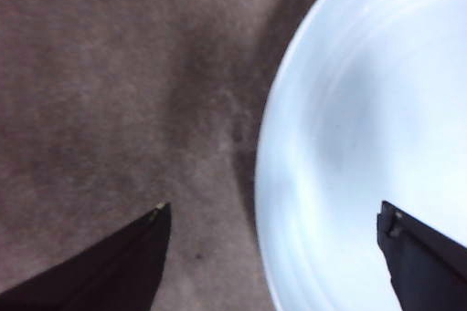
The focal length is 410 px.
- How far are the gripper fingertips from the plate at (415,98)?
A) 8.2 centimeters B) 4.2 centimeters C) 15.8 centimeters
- A
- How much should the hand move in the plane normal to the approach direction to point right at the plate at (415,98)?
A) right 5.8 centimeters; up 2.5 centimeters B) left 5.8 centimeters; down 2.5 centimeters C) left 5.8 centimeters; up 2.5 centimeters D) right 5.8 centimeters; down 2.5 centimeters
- A
